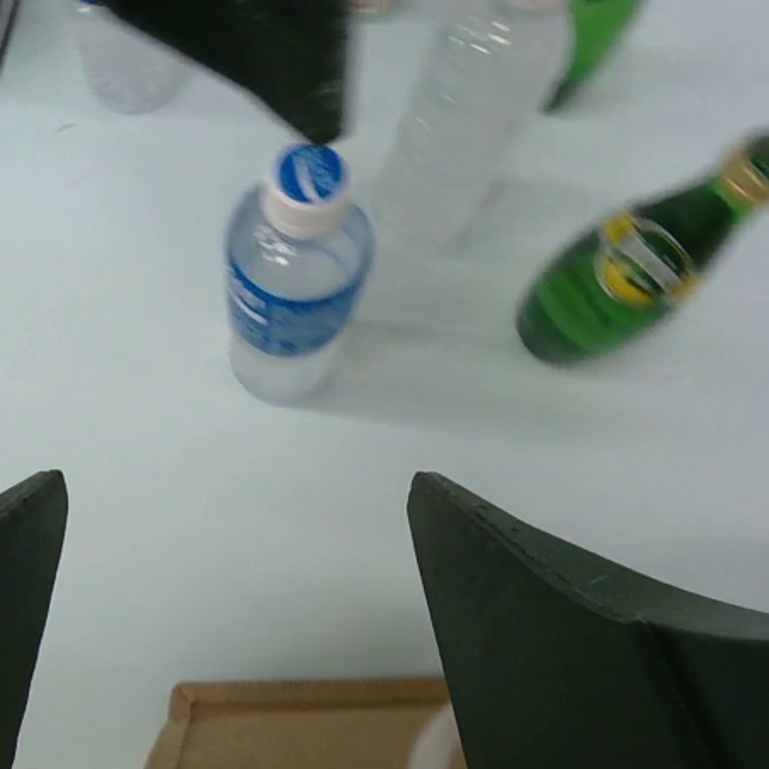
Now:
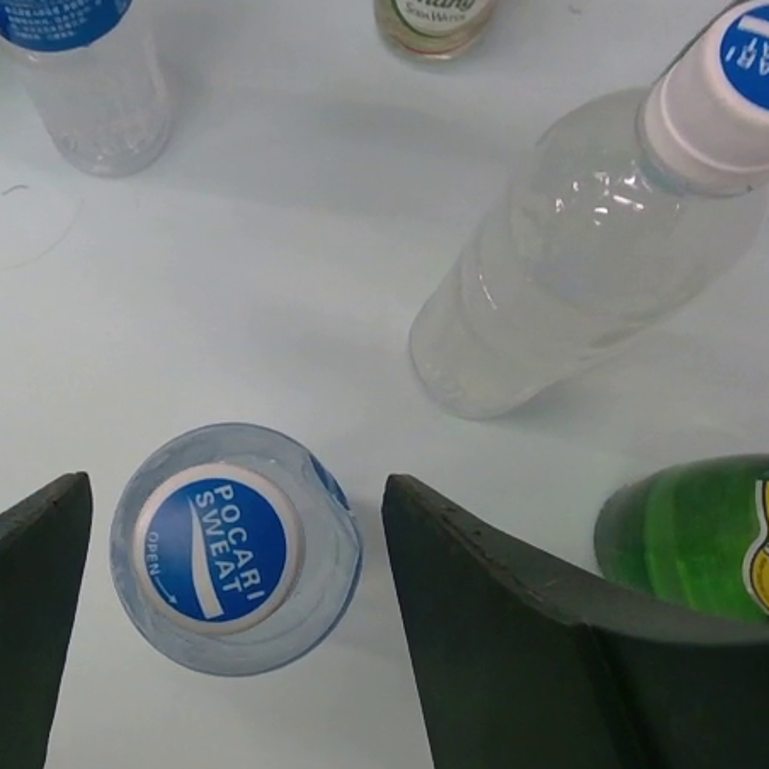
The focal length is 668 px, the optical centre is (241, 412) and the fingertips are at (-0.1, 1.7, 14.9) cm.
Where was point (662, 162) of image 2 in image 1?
[509, 5]
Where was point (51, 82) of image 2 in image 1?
[103, 32]
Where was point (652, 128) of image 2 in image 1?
out of view
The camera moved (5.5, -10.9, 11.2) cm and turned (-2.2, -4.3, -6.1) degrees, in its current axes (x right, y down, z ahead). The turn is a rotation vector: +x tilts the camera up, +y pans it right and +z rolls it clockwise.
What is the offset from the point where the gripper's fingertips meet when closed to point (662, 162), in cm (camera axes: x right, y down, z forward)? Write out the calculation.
Match in image 1: (509, 5)
Lens distortion: small
Without the rotation = (509, 5) rotated by (2.2, 4.3, 6.1) degrees = (623, -11)
Disparity in y = -11 - 162 = -173 px
Pixels from centre = -11 - 412 = -423 px
Depth = (focal length · move down - pixels from centre · move ahead) / disparity = (668 · (-10.9) - (-423) · 11.2) / (-173) = (-7281.2 - (-4737.6)) / (-173) = -2543.6 / (-173) = 14.7 cm
Right of the camera ≈ 9.4 cm
Down from the camera ≈ -5.6 cm
From the fingertips = (right, down, depth) - fingertips = (9.4, -5.6, 14.7) - (-0.1, 1.7, 14.9) = (9.5, -7.3, -0.2) cm
Between the fingers? no
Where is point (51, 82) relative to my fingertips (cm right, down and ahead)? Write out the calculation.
Match in image 1: (103, 32)
Lens distortion: small
Without the rotation = (103, 32) rotated by (2.2, 4.3, 6.1) degrees = (195, -9)
Disparity in x = 195 - 51 = 144 px
Pixels from centre = 195 - 241 = -46 px
Depth = (focal length · move right - pixels from centre · move ahead) / disparity = (668 · 5.5 - (-46) · 11.2) / 144 = (3674 - (-515.2)) / 144 = 4189.2 / 144 = 29.1 cm
Right of the camera ≈ -8.3 cm
Down from the camera ≈ -14.6 cm
From the fingertips = (right, down, depth) - fingertips = (-8.3, -14.6, 29.1) - (-0.1, 1.7, 14.9) = (-8.2, -16.3, 14.2) cm
Between the fingers? no
